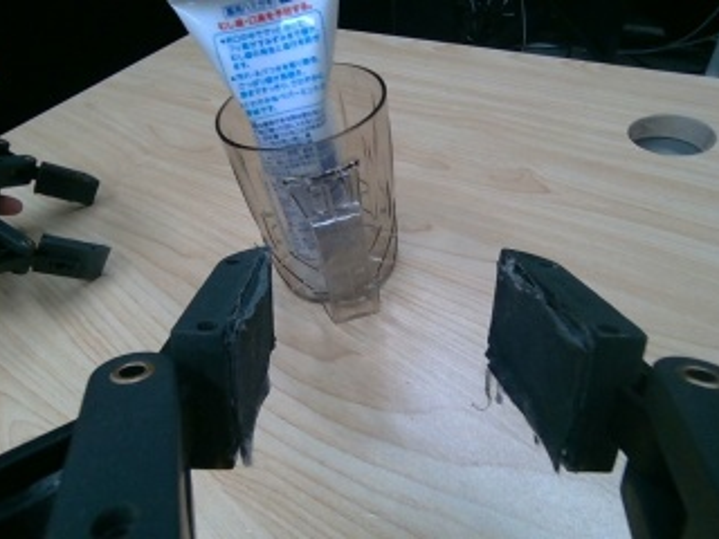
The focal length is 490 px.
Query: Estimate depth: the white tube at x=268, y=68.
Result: 18.4cm
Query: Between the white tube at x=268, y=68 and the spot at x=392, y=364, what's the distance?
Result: 14.0cm
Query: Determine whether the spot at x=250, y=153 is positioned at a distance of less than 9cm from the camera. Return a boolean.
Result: False
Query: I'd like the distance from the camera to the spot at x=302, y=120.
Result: 19.2cm
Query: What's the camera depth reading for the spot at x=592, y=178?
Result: 30.4cm
